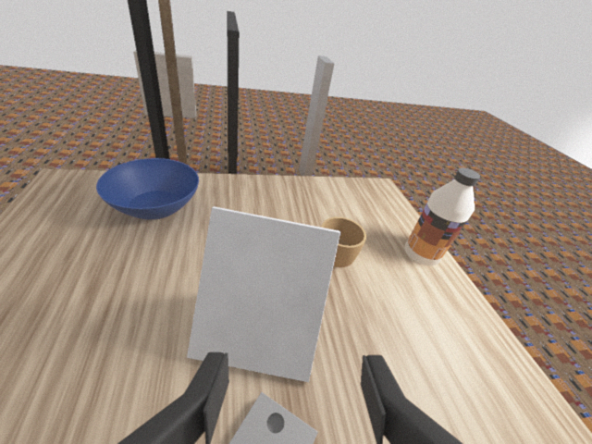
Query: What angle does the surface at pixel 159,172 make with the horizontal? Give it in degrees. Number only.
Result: 55
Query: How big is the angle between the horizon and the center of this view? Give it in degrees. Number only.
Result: 39
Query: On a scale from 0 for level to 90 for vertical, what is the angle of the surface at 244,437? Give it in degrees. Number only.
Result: 0
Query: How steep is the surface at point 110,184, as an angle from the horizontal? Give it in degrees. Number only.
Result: 59
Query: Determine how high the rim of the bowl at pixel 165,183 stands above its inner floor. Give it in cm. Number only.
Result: 5
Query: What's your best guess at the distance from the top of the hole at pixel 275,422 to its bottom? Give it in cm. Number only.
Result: 1
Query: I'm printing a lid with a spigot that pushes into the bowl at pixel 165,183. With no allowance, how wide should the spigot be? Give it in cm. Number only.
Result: 15
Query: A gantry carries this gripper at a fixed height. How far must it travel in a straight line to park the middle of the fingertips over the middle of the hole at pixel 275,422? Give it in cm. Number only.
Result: 4
